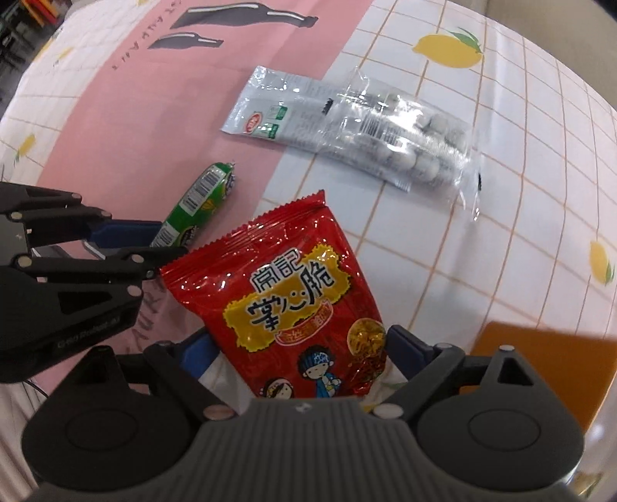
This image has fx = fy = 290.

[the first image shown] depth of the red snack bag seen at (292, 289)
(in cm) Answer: 11.8 cm.
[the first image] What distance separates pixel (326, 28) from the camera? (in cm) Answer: 19.0 cm.
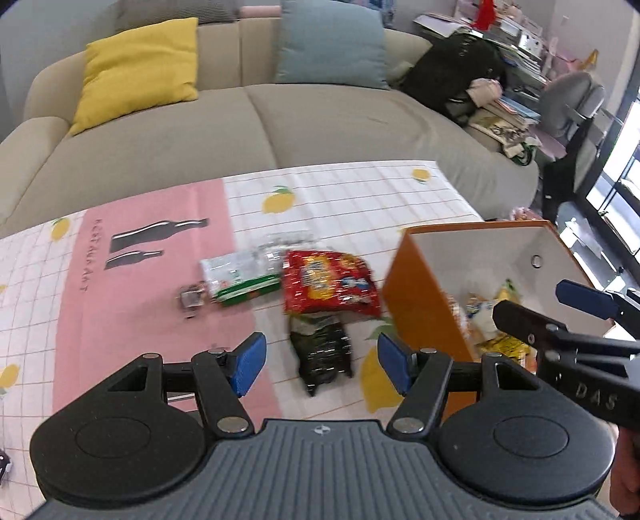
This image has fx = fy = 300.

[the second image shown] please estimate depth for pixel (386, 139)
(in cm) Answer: 70.7 cm.
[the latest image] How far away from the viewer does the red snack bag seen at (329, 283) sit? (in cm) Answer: 36.5 cm.
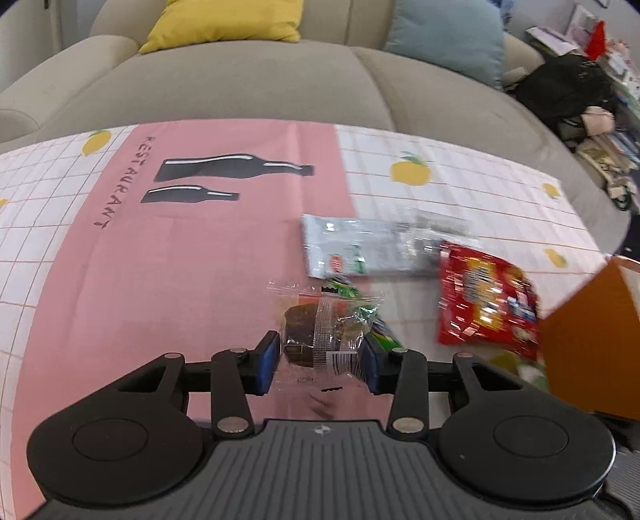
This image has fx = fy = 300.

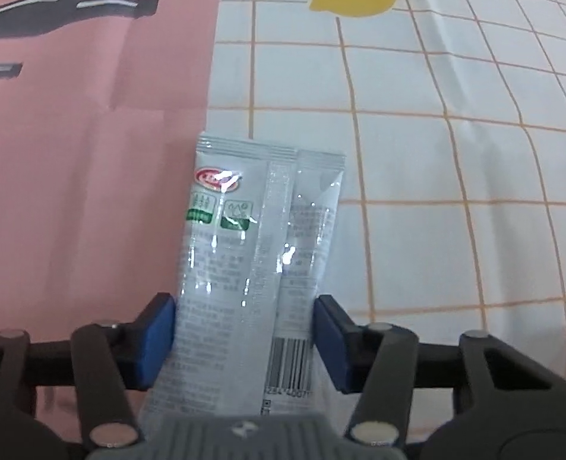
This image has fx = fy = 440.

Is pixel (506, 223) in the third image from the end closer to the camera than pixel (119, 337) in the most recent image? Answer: Nope.
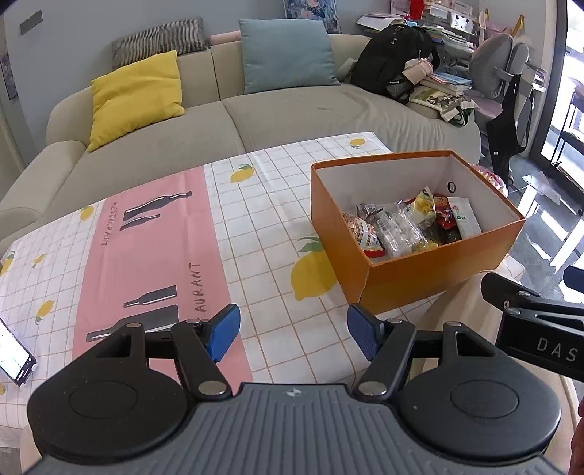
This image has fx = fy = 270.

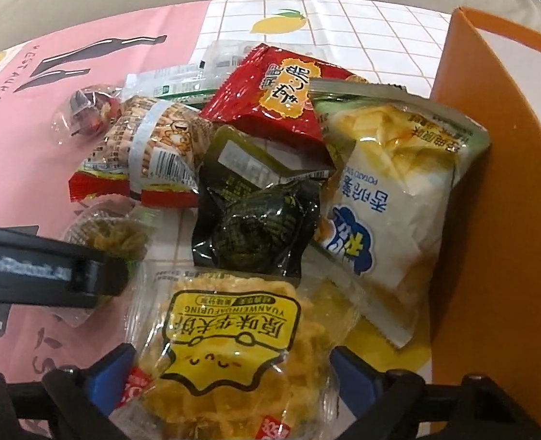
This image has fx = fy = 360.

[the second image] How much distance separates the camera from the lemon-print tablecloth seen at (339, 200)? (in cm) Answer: 51.8 cm.
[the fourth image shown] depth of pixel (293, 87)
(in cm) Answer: 21.3 cm.
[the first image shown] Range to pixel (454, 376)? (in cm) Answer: 7.2 cm.
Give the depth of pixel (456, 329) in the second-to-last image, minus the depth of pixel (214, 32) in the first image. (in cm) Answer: -12.1 cm.
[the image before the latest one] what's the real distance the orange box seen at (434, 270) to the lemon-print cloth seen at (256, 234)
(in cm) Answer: 29.6 cm.
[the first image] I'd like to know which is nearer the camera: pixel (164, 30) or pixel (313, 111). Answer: Pixel (313, 111).
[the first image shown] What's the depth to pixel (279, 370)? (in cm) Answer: 11.7 cm.
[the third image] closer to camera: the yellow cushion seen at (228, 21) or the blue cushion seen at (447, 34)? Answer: The yellow cushion.
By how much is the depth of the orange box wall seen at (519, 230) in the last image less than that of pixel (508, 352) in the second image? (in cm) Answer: 21.0 cm.
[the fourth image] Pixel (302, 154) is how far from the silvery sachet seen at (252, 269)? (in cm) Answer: 4.7 cm.
